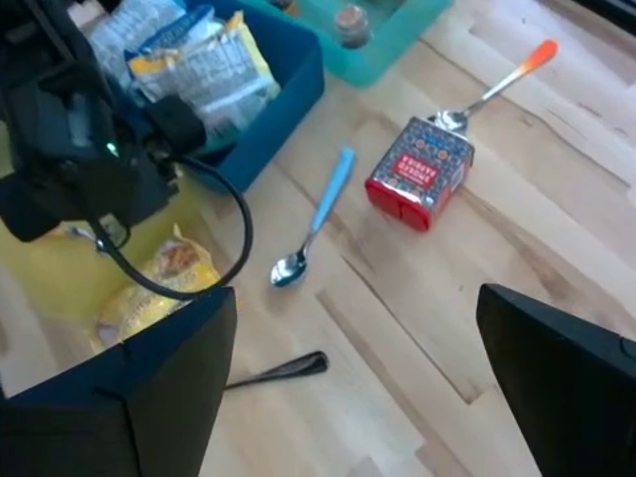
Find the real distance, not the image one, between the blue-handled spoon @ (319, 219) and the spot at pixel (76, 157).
around 22.6 centimetres
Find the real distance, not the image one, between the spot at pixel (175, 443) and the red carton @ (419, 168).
around 33.6 centimetres
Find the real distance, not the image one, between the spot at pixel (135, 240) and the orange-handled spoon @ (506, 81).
around 40.5 centimetres
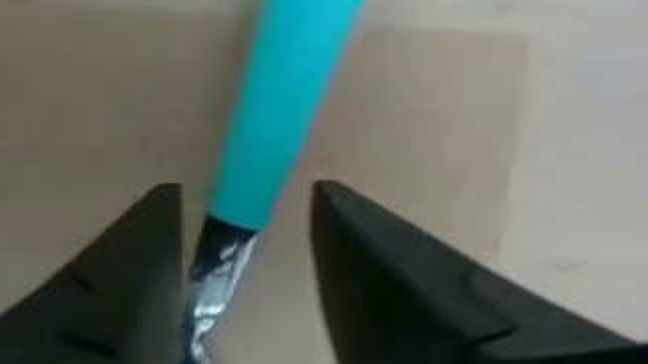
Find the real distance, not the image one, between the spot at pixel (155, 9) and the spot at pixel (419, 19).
around 4.7 centimetres
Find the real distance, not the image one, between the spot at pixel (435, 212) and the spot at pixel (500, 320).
around 6.3 centimetres
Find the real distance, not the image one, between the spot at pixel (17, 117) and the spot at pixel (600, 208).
around 11.3 centimetres
